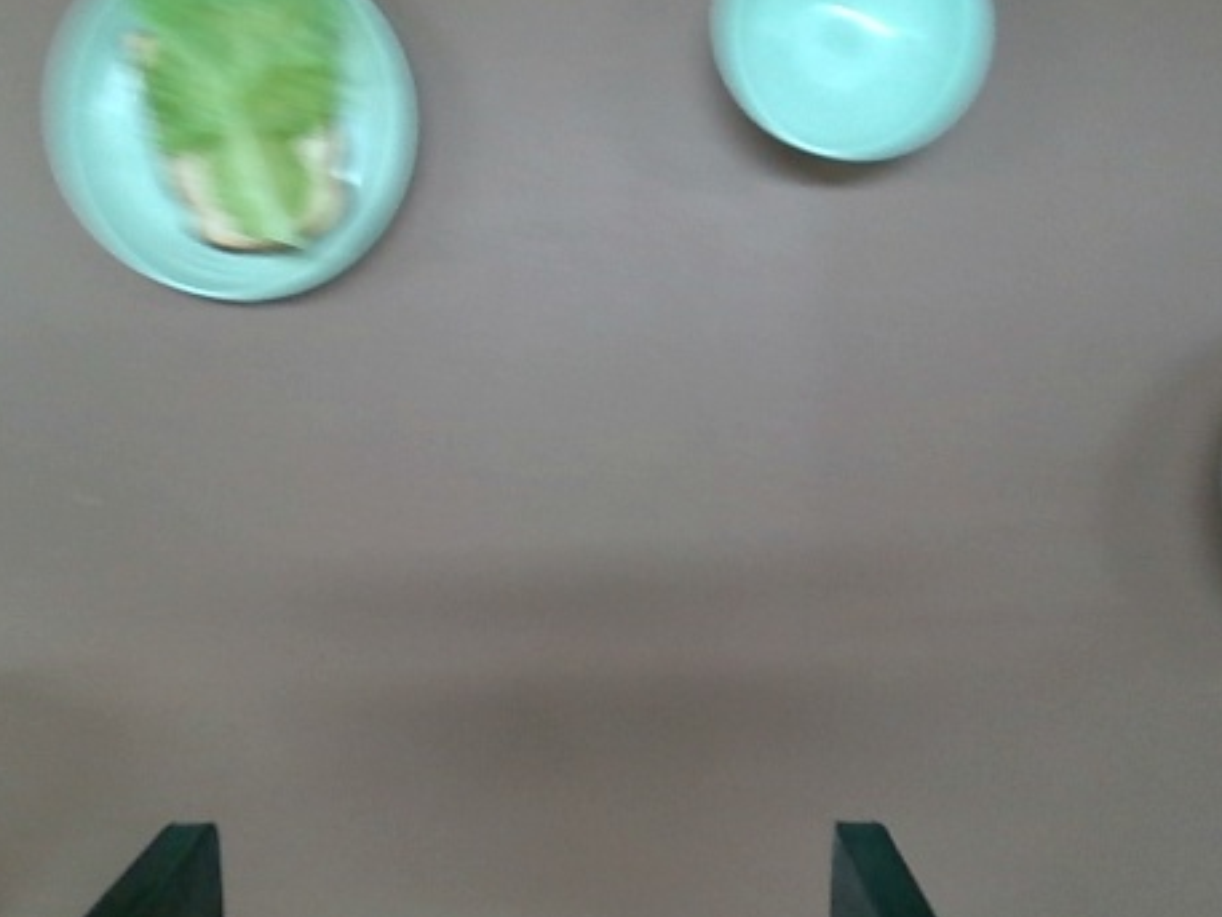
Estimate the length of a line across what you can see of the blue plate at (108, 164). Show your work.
Actual span ≈ 22.3 cm
Opposite edges: (50, 65), (410, 168)
Apparent span = √((410 - 50)² + (168 - 65)²) = 374 px
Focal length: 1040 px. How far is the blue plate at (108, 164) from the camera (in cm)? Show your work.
Depth = focal length · actual span / apparent span = 1040 · 22.3 / 374 = 62.0 cm
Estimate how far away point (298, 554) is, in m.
0.623
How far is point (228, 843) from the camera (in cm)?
64.3
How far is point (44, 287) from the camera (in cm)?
61.3
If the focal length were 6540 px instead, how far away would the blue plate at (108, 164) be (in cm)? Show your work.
Depth = focal length · actual span / apparent span = 6540 · 22.3 / 374 = 390.0 cm
